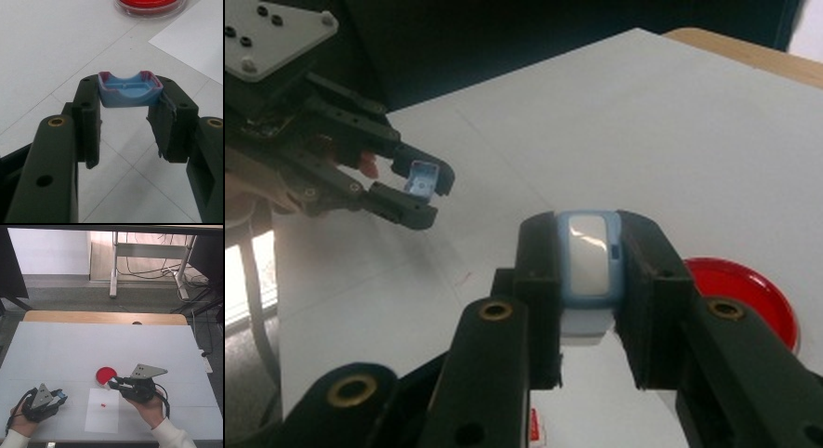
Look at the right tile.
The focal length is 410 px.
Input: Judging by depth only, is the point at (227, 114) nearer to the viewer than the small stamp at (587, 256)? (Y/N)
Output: N
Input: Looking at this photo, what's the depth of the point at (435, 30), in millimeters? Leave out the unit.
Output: 1050
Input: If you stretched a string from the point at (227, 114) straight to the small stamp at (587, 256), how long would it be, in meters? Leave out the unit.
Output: 0.219
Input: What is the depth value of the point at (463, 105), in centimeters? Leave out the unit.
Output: 46.1
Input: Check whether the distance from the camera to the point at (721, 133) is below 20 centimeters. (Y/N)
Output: N
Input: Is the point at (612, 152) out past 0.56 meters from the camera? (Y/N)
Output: N
